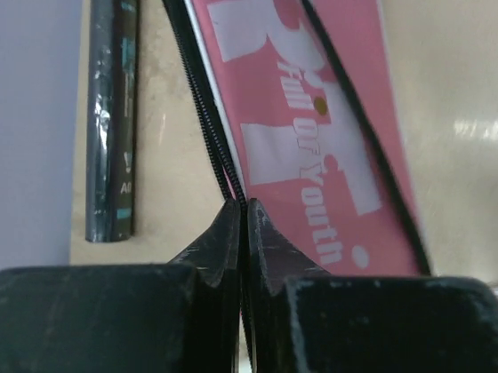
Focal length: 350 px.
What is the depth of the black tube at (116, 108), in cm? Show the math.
True size ≈ 6.3 cm
Edge pixels: (88, 108), (133, 109)
Size in pixels = √((133 − 88)² + (109 − 108)²) = 45 px
Depth = focal length × true size ÷ size in pixels = 350 × 6.3 ÷ 45 = 49.0 cm
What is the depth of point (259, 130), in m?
0.164
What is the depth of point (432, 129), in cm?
31.1
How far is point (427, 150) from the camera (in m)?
0.314
